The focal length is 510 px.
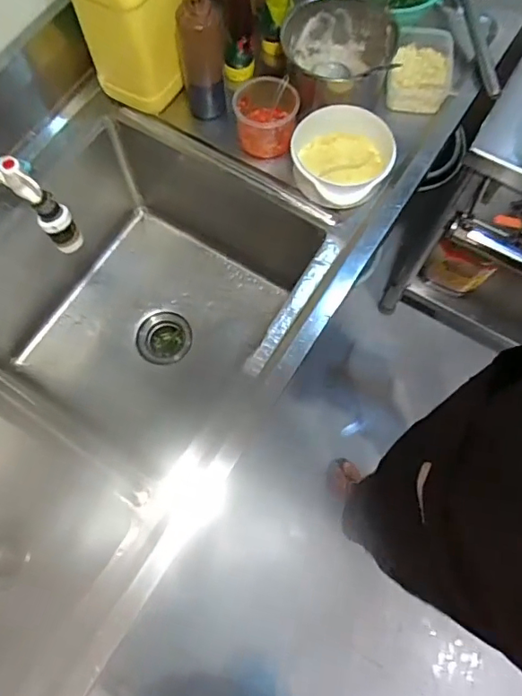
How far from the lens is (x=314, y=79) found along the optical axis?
741 mm

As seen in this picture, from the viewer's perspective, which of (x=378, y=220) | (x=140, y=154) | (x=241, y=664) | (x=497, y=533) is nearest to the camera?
(x=497, y=533)

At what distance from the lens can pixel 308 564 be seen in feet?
4.545

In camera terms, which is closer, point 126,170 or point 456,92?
point 456,92

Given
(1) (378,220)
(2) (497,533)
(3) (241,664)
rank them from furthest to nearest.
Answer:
(3) (241,664) → (1) (378,220) → (2) (497,533)

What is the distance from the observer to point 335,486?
142.5cm

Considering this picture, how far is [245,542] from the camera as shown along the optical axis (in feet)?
4.519

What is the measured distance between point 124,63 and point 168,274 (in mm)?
421

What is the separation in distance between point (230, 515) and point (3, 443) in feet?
2.106

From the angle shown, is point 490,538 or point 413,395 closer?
point 490,538

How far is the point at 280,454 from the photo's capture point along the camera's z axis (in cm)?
140.7

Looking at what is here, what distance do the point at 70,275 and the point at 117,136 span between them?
330mm

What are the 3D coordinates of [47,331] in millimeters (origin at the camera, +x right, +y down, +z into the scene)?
(-447, -36, 1036)

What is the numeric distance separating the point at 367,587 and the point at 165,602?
1.746ft

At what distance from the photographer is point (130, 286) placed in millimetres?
1071

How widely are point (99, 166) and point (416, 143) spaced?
0.608 meters

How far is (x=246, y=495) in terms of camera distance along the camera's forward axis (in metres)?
1.388

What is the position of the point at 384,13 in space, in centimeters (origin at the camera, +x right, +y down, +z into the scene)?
(19.3, -53.0, 80.2)

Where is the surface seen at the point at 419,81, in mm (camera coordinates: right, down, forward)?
(264, -449, 857)

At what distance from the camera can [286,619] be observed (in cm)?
133.6

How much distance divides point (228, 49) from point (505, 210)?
574 mm

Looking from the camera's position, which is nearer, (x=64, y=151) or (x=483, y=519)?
(x=483, y=519)

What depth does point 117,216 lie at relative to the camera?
3.664 ft
